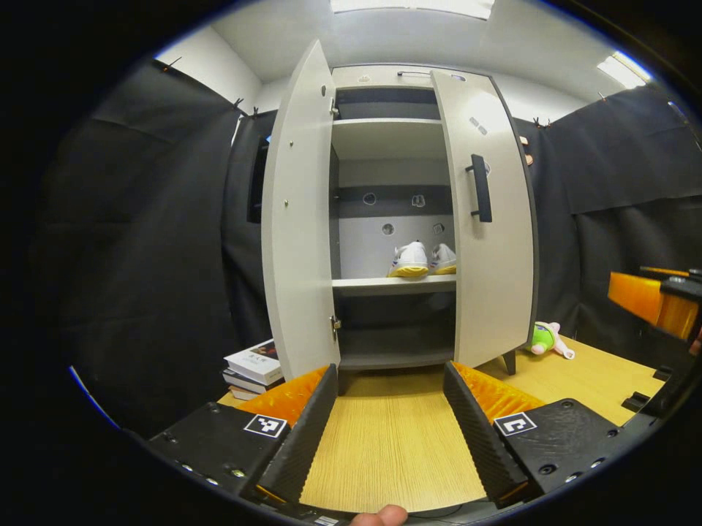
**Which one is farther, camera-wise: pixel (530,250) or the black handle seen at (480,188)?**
It would be pixel (530,250).

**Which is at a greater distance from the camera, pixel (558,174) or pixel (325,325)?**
Pixel (558,174), by depth.

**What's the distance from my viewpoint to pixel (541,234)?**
84.2 cm.

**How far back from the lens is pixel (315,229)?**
I'd say 40.2 cm.

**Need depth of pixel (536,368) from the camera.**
Depth: 42.3 cm.

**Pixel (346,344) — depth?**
It's about 57.3 cm away.

